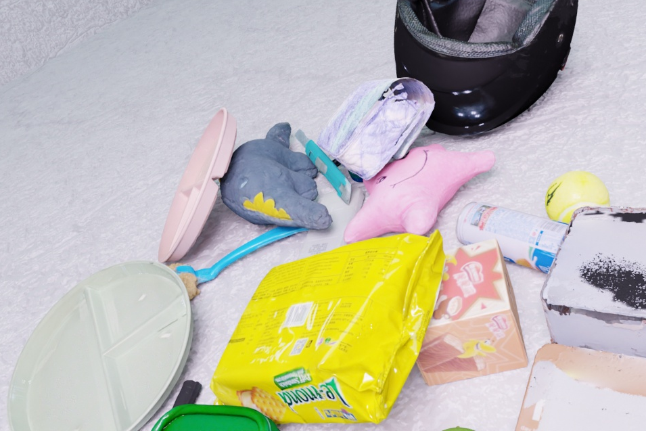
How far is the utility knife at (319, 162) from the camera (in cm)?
86.4
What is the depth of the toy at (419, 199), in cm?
75.8
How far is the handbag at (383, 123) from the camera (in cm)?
80.8
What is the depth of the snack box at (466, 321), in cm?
56.8
